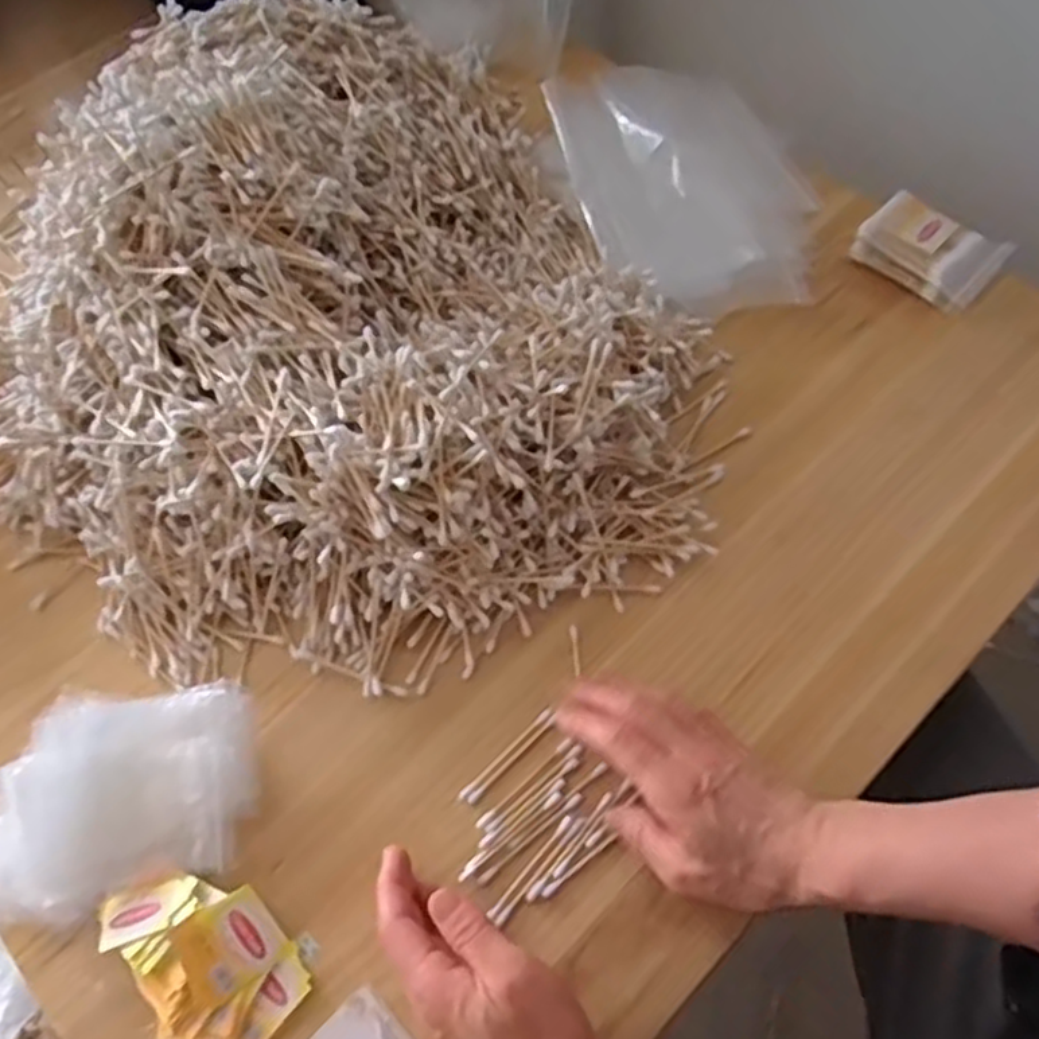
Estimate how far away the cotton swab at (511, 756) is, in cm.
50.7
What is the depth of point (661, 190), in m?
0.631
